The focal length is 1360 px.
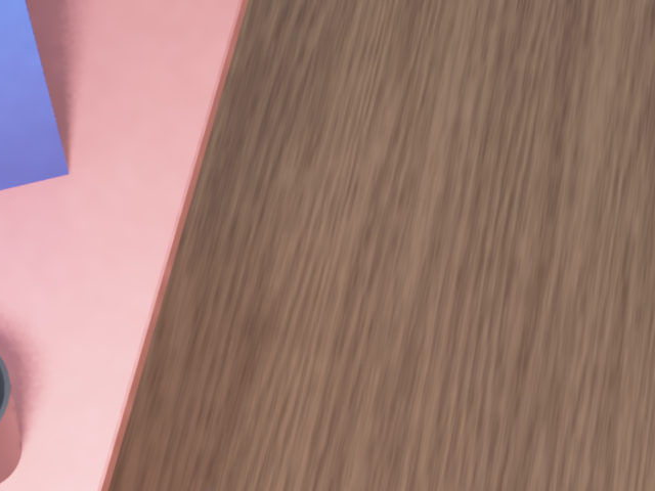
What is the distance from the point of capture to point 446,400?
1.77 meters

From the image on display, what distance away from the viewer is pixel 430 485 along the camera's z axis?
1719 mm

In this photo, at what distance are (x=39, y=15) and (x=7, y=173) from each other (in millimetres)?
143

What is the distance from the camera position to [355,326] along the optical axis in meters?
1.80

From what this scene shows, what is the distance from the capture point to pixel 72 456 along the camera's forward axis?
2.814 feet

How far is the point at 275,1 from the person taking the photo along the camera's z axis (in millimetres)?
2016

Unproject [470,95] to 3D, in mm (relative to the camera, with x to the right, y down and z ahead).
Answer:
(206, -216, 1965)

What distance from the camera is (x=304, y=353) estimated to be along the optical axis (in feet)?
5.86

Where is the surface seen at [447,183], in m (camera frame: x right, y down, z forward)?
(0.168, -0.086, 1.902)

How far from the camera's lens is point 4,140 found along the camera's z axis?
34.57 inches

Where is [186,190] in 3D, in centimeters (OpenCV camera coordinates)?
(-9.7, -3.8, 94.3)

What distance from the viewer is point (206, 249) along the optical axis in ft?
6.04

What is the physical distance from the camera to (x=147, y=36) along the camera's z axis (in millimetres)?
992
